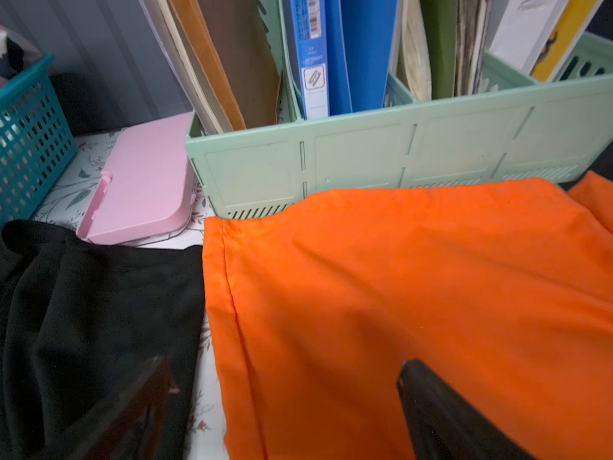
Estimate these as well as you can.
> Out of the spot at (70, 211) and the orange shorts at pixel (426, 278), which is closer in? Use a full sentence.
In this photo, of the spot at (70, 211) and the orange shorts at pixel (426, 278), the one closer to the camera is the orange shorts at pixel (426, 278).
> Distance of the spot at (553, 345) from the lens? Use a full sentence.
From the viewpoint of this photo, the spot at (553, 345) is 16.2 cm away.
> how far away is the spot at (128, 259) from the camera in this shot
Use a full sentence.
In camera coordinates, the spot at (128, 259) has a depth of 21.8 cm.
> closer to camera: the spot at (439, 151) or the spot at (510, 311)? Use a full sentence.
Of the two, the spot at (439, 151) and the spot at (510, 311), the one nearest the camera is the spot at (510, 311).
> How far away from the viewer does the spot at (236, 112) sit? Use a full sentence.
In camera coordinates, the spot at (236, 112) has a depth of 16.8 cm.
